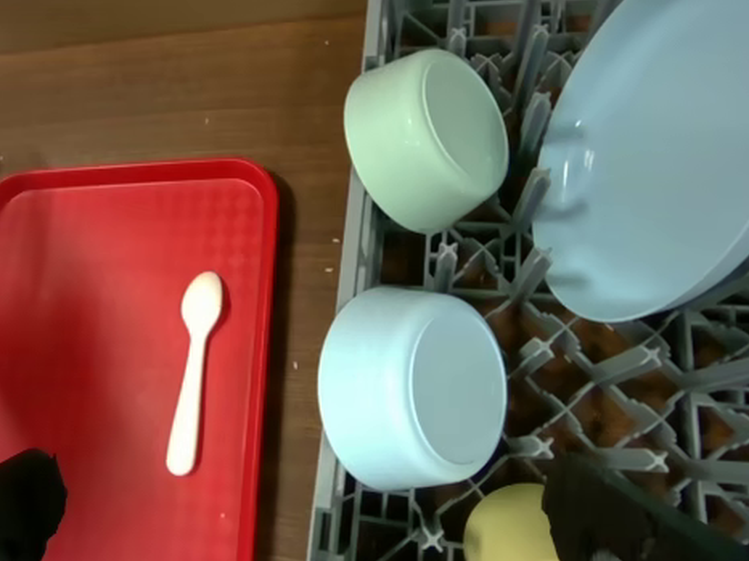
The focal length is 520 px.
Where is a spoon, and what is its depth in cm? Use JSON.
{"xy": [203, 294], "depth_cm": 41.4}
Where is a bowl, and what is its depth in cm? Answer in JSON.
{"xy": [410, 357], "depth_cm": 25.4}
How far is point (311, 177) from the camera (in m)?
0.442
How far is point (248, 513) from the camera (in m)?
0.359
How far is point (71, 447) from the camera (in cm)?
41.3
